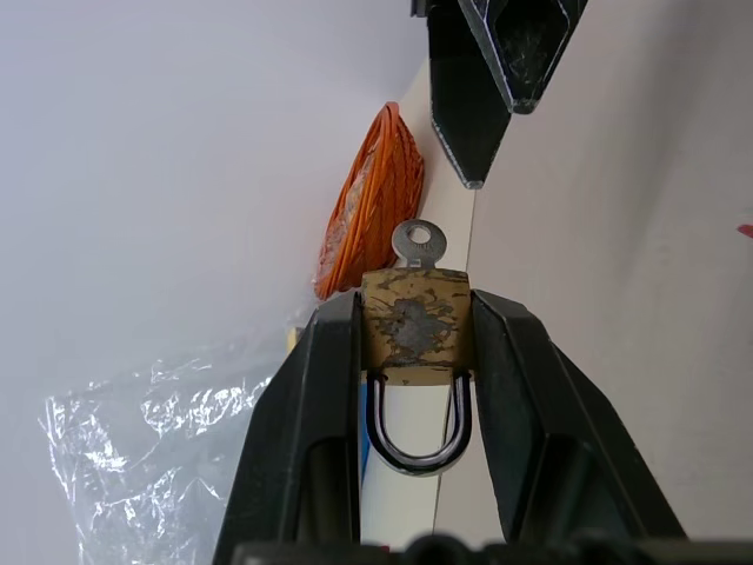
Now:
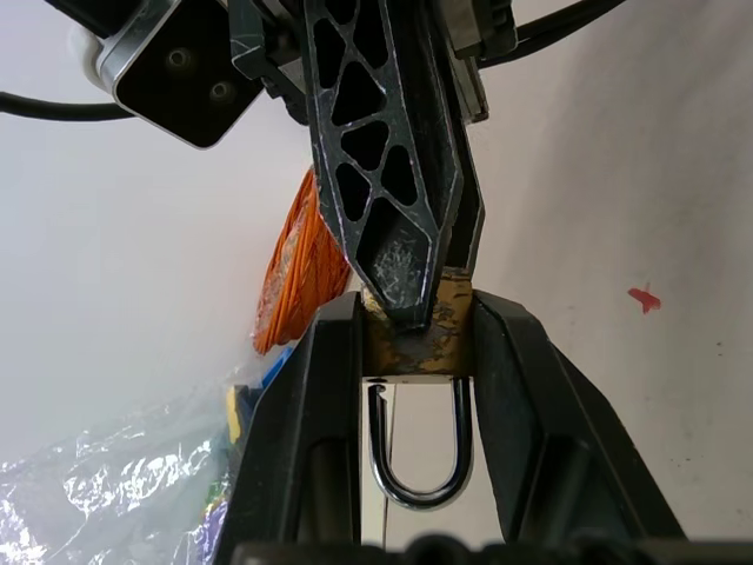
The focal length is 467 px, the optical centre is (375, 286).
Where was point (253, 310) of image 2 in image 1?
[316, 256]
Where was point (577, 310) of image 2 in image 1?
[671, 249]
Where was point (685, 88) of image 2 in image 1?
out of view
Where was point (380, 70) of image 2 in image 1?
moved
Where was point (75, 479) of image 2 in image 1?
[151, 402]
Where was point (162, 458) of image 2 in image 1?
[228, 390]
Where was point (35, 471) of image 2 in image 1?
[117, 392]
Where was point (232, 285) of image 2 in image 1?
[296, 232]
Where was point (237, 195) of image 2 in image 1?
[303, 143]
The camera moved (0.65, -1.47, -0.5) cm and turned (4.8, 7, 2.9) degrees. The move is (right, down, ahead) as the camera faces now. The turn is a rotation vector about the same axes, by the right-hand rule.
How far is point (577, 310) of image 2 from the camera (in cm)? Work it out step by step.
Same point in image 1: (671, 249)
Lens distortion: small
Without the rotation = (671, 249) rotated by (-4.8, -7, -2.9) degrees = (594, 277)
Shift in y = 277 − 310 = -33 px
Pixels from centre = 277 − 286 = -9 px
Depth = (focal length × move down − pixels from centre × move ahead) ÷ shift = (467 × (-1.47) − (-9) × (-0.5)) ÷ (-33) = (-686.49 − 4.5) ÷ (-33) = -690.99 ÷ (-33) = 20.9 cm
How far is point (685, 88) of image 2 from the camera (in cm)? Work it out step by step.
Same point in image 1: out of view, so can't triangulate
Depth ≈ 17.9 cm
